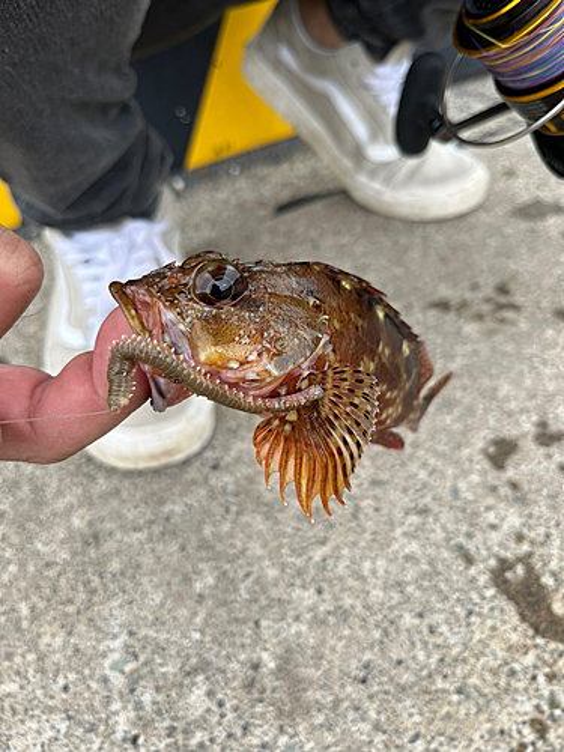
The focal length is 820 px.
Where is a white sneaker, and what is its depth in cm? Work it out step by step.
Location: (86, 319)
Edges: (86, 232), (158, 466)
Size in pixels = √((158 - 86)² + (466 - 232)²) = 245 px
Real size ≈ 18.0 cm
Depth = focal length × real size / size in pixels = 820 × 18.0 / 245 = 60.2 cm
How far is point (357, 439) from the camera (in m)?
0.39
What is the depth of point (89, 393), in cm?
42.2
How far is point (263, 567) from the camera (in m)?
0.56
